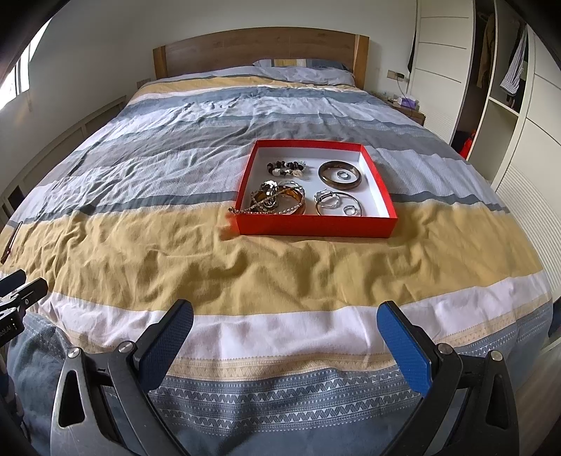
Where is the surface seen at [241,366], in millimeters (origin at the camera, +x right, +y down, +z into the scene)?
(-36, 105, 154)

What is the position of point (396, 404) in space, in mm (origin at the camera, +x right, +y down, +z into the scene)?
(91, 136, 121)

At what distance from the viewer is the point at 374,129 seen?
1.787 ft

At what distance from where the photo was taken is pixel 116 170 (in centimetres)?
39.5

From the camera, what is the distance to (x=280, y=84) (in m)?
1.143

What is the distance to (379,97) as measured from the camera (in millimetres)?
1476

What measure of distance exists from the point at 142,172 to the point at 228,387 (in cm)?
44.1

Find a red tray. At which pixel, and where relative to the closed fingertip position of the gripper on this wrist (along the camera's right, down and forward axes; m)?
(315, 226), offset (0.035, -0.052, 0.127)

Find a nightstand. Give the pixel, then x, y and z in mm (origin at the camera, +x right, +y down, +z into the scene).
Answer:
(416, 116), at (1104, -1034, 1361)

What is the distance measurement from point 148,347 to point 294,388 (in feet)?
0.418

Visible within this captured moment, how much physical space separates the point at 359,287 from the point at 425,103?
1.966 meters

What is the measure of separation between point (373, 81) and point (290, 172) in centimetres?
190.3

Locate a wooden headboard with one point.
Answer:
(259,52)

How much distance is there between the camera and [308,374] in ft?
0.494

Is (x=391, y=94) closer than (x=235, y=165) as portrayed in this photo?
No

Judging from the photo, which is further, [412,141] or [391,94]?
[391,94]

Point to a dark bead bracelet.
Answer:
(286, 167)

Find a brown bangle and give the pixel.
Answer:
(339,175)

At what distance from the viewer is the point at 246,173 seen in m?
0.310

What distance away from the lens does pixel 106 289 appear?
196 millimetres

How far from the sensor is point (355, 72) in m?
1.358

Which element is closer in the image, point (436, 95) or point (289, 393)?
point (289, 393)
